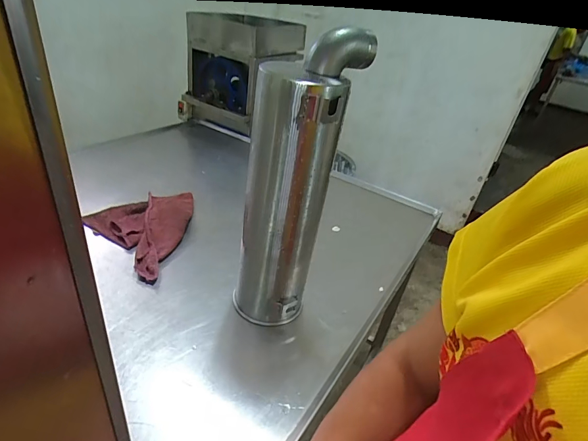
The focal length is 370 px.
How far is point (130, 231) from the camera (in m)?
0.896
